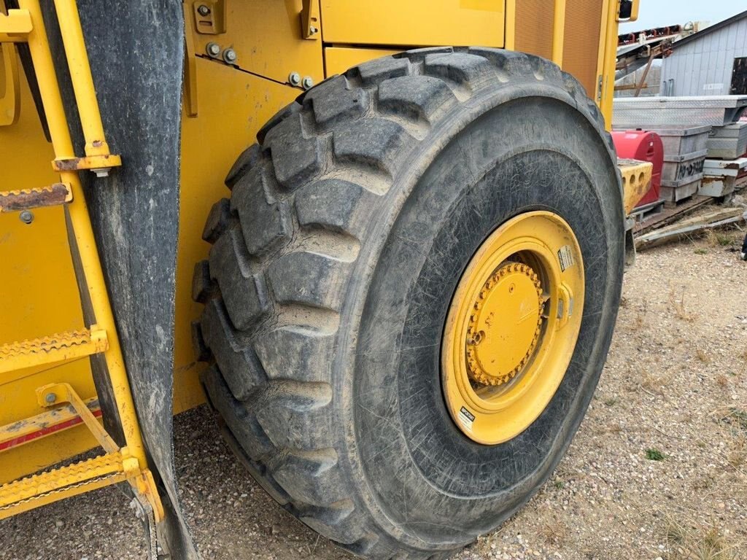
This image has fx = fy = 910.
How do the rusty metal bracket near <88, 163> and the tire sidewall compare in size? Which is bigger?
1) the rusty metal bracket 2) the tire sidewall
2)
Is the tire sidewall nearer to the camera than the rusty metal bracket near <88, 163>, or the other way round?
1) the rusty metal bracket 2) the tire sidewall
1)
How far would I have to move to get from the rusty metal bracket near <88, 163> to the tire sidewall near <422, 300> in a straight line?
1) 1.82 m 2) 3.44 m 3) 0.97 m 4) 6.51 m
3)
